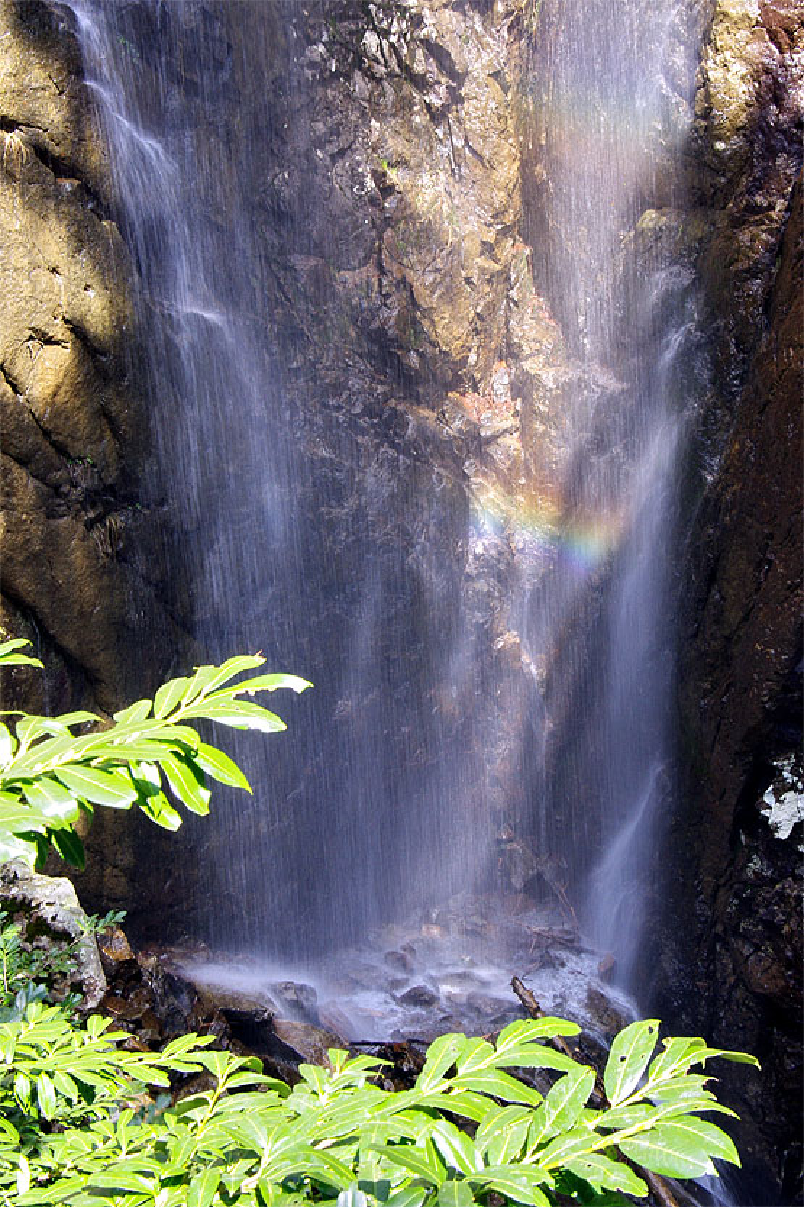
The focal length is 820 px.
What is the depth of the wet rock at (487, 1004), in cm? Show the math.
Edge pixels: (467, 1001), (512, 1010)
True size ≈ 35.6 cm
Size in the image = √((512 - 467)² + (1010 - 1001)²) = 46 px
Depth = focal length × true size / size in the image = 820 × 35.6 / 46 = 634.6 cm
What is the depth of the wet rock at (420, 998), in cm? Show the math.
Edge pixels: (397, 996), (439, 1001)
True size ≈ 33.0 cm
Size in the image = √((439 - 397)² + (1001 - 996)²) = 42 px
Depth = focal length × true size / size in the image = 820 × 33.0 / 42 = 644.3 cm
